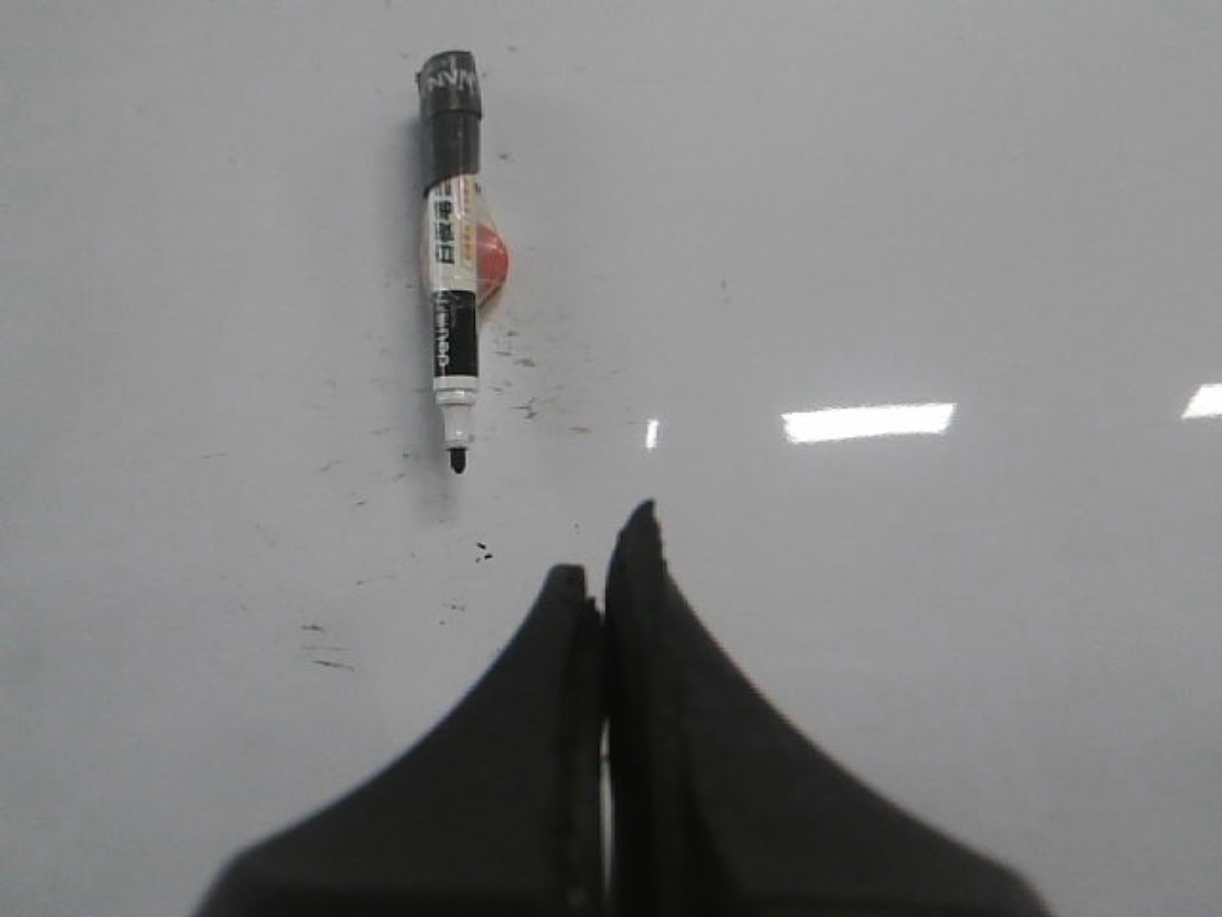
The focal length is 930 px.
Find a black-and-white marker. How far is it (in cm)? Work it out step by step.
Location: (453, 251)
Edge pixels: (447, 52), (460, 470)
Apparent size = sqrt((460 - 447)^2 + (470 - 52)^2) = 418 px
Physical size ≈ 13.8 cm
Distance from the camera = focal length * physical size / apparent size = 930 * 13.8 / 418 = 30.7 cm
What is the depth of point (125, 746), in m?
0.311
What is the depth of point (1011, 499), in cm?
32.5
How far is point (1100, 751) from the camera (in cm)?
31.5
